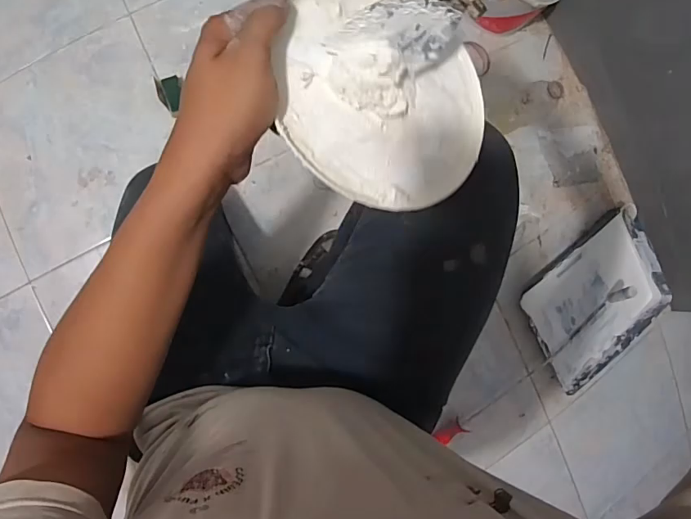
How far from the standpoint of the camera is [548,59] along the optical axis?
3.377 feet

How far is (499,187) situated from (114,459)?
17.99 inches

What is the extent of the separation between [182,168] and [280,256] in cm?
62.2

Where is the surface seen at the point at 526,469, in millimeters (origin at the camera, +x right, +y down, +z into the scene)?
(404, 480, 1003)

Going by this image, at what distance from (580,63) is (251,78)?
3.385 ft

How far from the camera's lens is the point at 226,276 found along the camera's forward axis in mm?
617

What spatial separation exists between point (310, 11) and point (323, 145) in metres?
0.101

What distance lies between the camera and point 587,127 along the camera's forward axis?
1042 millimetres

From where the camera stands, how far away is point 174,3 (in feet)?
2.777

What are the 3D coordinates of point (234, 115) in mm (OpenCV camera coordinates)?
(-63, -82, 274)

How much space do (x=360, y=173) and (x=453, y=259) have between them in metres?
0.221

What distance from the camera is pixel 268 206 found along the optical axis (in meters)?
0.886

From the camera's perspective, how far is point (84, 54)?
31.86 inches

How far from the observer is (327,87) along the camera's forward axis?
0.325m

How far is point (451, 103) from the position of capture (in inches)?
14.67

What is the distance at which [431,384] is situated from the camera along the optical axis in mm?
583

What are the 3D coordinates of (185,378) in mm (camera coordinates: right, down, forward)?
(-183, 144, 558)
